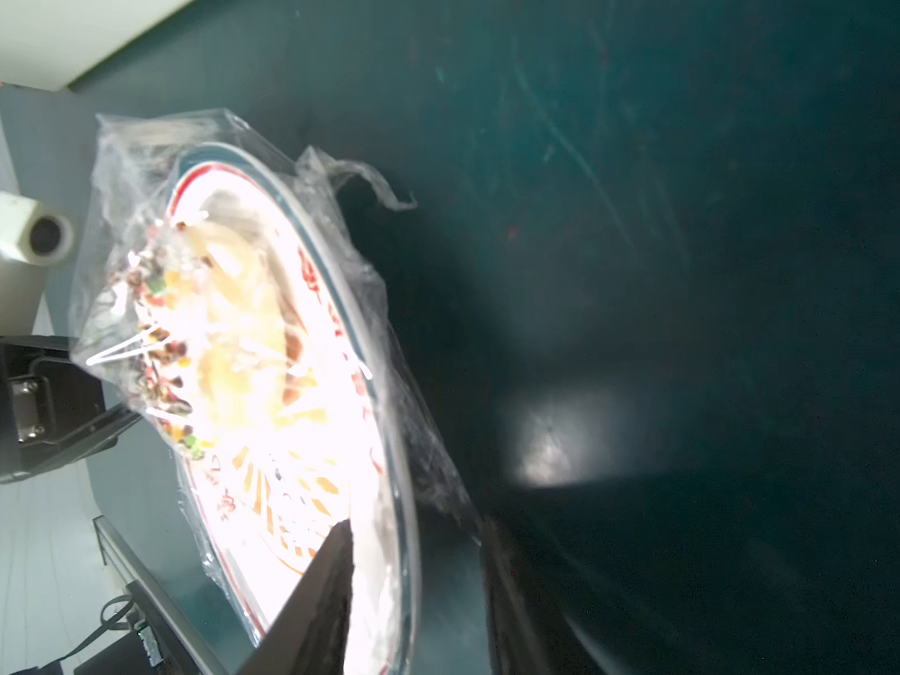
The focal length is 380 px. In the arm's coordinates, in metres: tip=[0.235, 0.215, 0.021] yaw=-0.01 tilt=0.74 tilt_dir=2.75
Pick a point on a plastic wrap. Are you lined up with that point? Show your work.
Plastic wrap: at (229, 319)
Where the gripper would land if lowered straight down: (421, 553)
Offset right in the picture ~ -0.057 m
Offset up in the picture ~ 0.051 m
Picture right, in the arm's axes = (cos(yaw), sin(yaw)) = (cos(-0.01), sin(-0.01)) = (1.000, -0.010)
Picture up, in the arm's axes = (-sin(yaw), cos(yaw)) = (0.010, 1.000)
Move = offset right * picture right + offset up * picture up = -0.057 * (1.000, -0.010) + 0.051 * (0.010, 1.000) = (-0.056, 0.052) m
Goal = tip + move = (0.235, 0.215) + (-0.056, 0.052) = (0.179, 0.267) m
Distance to move = sqrt((-0.056)**2 + 0.052**2) = 0.076 m
Lined up (within 0.02 m)? 0.076 >= 0.02, so no
